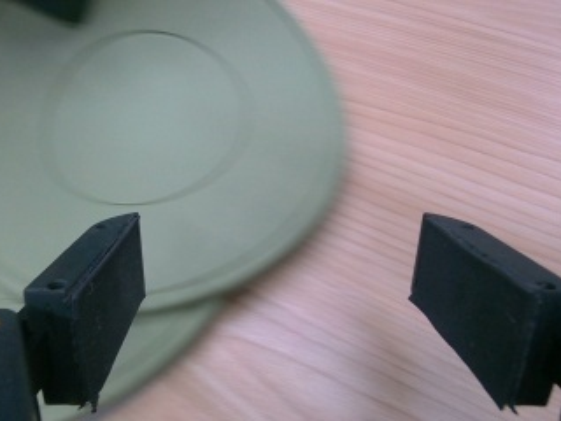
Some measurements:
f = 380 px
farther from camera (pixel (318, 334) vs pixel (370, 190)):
Pixel (370, 190).
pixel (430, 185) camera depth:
155 mm.
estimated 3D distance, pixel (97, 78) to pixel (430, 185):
146 mm.
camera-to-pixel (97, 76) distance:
158 mm.
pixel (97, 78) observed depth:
158 mm.
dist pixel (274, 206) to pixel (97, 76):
97 mm.
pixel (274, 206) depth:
141 mm.
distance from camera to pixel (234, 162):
148 mm.
